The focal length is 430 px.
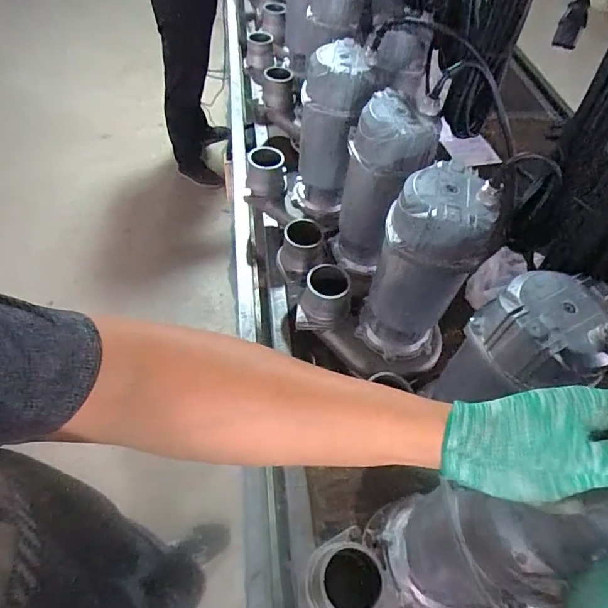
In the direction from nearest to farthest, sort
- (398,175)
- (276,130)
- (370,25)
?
(398,175) → (370,25) → (276,130)

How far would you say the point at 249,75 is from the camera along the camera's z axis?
1.278 metres

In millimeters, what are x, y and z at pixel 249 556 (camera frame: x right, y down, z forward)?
(-78, 357, 614)

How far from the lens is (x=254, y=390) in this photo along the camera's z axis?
1.016ft

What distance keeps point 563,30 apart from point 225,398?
19.71 inches

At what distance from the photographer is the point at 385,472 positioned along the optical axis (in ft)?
2.241

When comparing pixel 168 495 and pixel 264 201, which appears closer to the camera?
pixel 264 201

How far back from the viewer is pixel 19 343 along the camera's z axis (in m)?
0.266

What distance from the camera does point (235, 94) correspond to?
54.07 inches

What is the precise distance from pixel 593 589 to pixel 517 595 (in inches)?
3.25

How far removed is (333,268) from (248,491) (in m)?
0.375

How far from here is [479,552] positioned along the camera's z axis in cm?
33.6

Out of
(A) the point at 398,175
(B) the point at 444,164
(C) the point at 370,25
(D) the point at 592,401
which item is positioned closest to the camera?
(D) the point at 592,401

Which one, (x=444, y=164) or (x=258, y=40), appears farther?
(x=258, y=40)

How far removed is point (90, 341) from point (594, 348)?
431 mm

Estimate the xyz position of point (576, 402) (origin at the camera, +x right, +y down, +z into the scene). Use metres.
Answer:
(0.172, 0.062, 0.274)

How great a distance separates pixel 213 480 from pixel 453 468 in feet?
3.882

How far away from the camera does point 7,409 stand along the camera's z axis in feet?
0.839

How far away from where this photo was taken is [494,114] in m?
0.672

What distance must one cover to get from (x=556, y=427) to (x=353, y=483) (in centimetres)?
47.1

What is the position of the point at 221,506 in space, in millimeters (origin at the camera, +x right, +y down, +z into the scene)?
(-249, 611, 1307)

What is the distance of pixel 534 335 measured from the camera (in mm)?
406

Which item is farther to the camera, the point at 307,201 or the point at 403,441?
the point at 307,201
